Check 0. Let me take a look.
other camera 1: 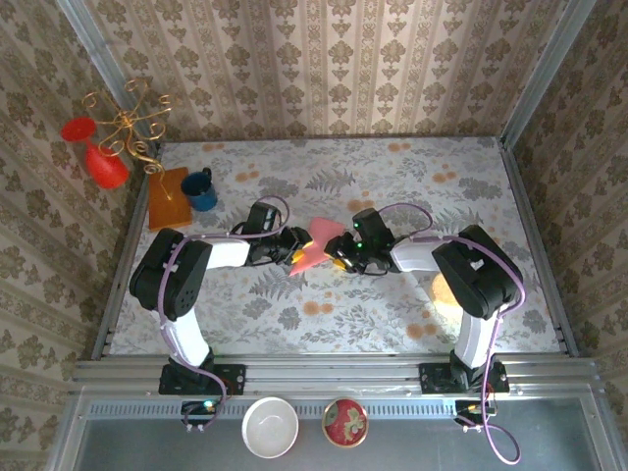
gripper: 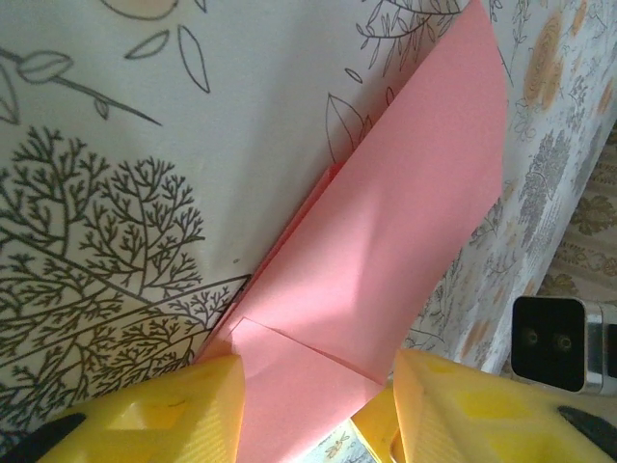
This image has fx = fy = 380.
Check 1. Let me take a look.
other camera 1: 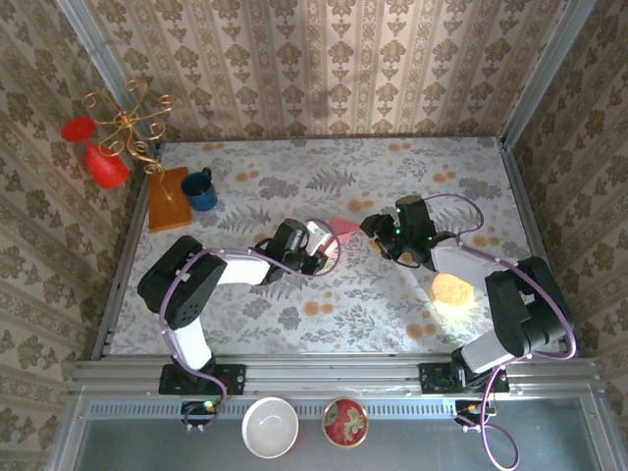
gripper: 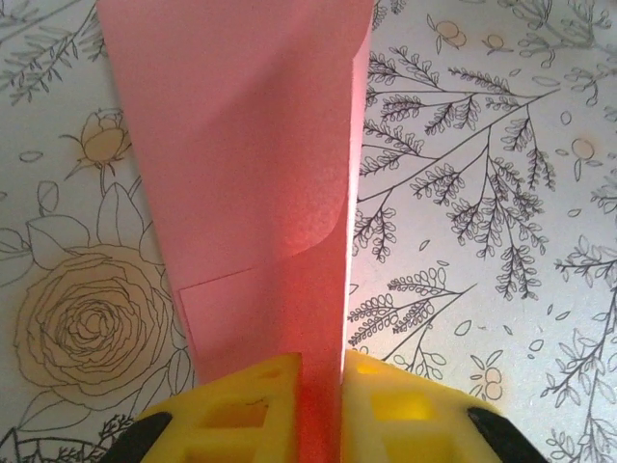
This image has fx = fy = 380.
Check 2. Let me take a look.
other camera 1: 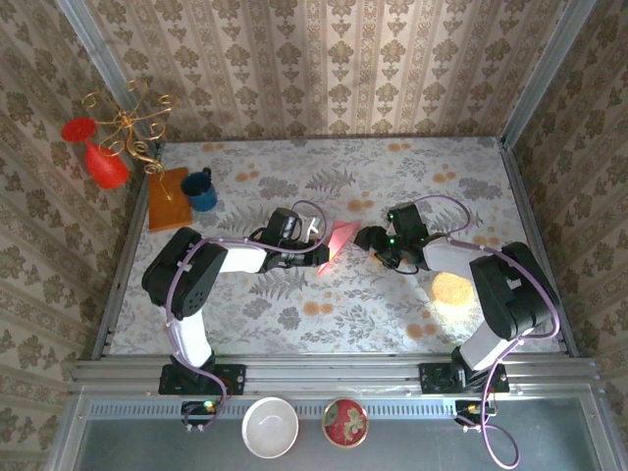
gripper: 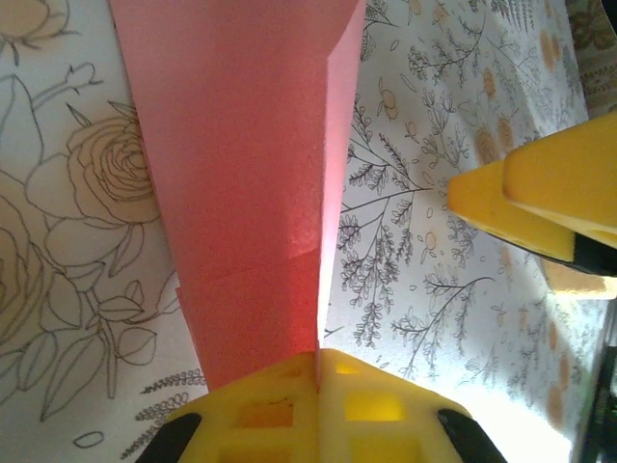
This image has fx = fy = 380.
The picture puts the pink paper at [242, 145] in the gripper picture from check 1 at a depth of 4.7 inches.
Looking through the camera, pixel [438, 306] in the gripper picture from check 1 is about 4.4 inches away.
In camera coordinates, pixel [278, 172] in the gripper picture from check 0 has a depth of 3.3 inches.
